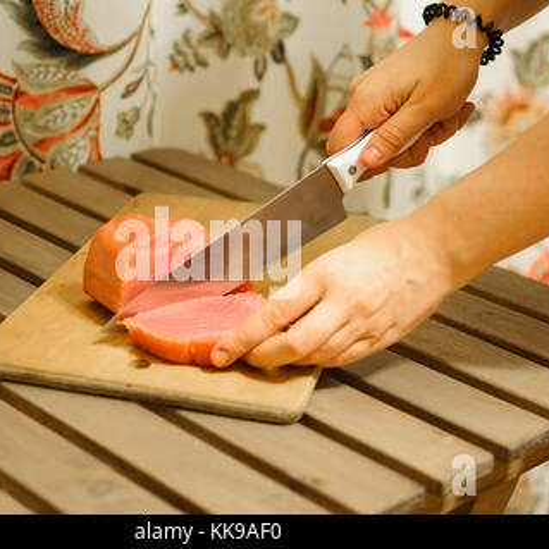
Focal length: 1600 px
The knife @ (281, 207) width, in cm? Leave out the unit.

3.9

What depth would a depth sensor at the camera report for the wooden cutting board @ (128, 369), in cm? Leave out the unit.

112.9

Say the depth of the wooden slat @ (97, 424). Report lengths in cm. Leave out the unit.

108.1

